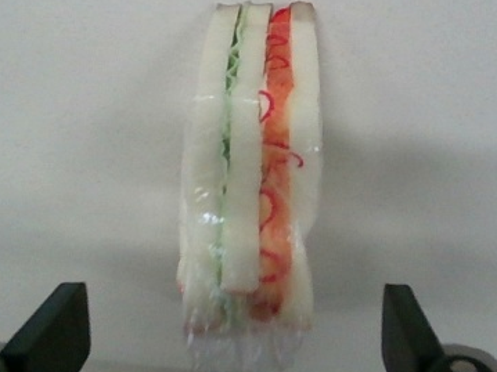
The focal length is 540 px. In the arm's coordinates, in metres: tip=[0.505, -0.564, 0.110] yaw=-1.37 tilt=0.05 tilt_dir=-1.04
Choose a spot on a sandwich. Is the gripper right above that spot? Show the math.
Sandwich: pixel (249, 158)
Spot straight below the gripper: (240, 268)
Error right in the picture ≈ 0.003 m
Error up in the picture ≈ 0.037 m
Picture right, in the arm's axes = (cos(yaw), sin(yaw)) = (cos(-1.37), sin(-1.37)) = (0.199, -0.980)
Picture up, in the arm's axes = (-sin(yaw), cos(yaw)) = (0.980, 0.199)
Move = error right × picture right + error up × picture up = 0.003 × (0.199, -0.980) + 0.037 × (0.980, 0.199) = (0.037, 0.004) m
Target = tip + move = (0.505, -0.564) + (0.037, 0.004) = (0.542, -0.560) m
Length of the move = √(0.037² + 0.004²) = 0.037 m
Lined up (within 0.02 m)? 0.037 ≥ 0.02, so no
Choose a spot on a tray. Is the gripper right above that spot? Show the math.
Tray: pixel (0, 60)
Spot straight below the gripper: (240, 268)
Error right in the picture ≈ -0.114 m
Error up in the picture ≈ 0.069 m
Picture right, in the arm's axes = (cos(yaw), sin(yaw)) = (cos(-1.37), sin(-1.37)) = (0.199, -0.980)
Picture up, in the arm's axes = (-sin(yaw), cos(yaw)) = (0.980, 0.199)
Move = error right × picture right + error up × picture up = -0.114 × (0.199, -0.980) + 0.069 × (0.980, 0.199) = (0.045, 0.125) m
Target = tip + move = (0.505, -0.564) + (0.045, 0.125) = (0.550, -0.439) m
Length of the move = √(0.045² + 0.125²) = 0.133 m
Lined up (within 0.02 m)? 0.133 ≥ 0.02, so no
